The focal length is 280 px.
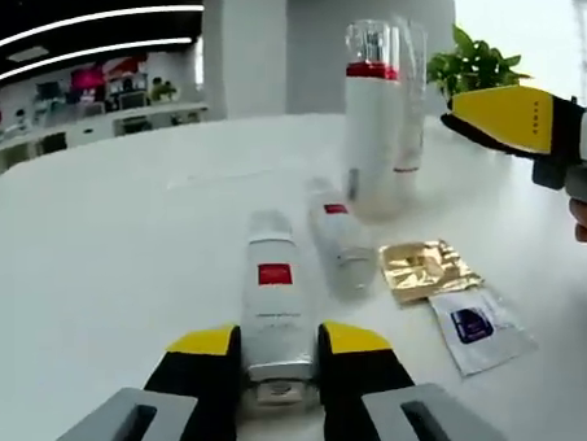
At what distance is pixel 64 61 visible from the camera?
297.9 cm

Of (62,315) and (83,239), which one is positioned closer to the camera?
(62,315)

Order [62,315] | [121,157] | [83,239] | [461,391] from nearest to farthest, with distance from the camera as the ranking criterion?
[461,391] → [62,315] → [83,239] → [121,157]

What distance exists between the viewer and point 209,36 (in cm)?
239.4

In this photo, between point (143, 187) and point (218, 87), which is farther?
point (218, 87)

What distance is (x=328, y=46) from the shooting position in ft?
9.305

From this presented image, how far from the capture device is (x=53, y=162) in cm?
45.8

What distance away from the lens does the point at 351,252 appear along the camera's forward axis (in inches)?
5.91

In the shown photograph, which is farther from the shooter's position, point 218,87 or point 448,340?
point 218,87

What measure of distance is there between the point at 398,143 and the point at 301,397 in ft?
0.717

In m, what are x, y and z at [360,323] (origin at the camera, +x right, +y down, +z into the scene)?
(0.036, 0.054, 0.135)

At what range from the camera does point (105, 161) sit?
43.0 centimetres

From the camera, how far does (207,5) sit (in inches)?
88.80

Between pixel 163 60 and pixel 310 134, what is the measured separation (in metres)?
5.110

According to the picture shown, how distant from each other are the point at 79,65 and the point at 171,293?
216.92 inches

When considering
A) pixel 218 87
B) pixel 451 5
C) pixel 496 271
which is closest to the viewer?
pixel 496 271

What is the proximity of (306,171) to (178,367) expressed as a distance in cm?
31.0

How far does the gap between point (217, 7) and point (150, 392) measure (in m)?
3.066

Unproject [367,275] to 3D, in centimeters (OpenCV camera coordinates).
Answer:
(4.3, 3.2, 15.5)

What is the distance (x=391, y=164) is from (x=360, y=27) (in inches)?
4.84

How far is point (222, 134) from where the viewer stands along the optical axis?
0.629 meters

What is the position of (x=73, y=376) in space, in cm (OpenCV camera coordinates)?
(-10.2, 7.8, 8.3)

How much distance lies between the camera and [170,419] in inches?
1.98
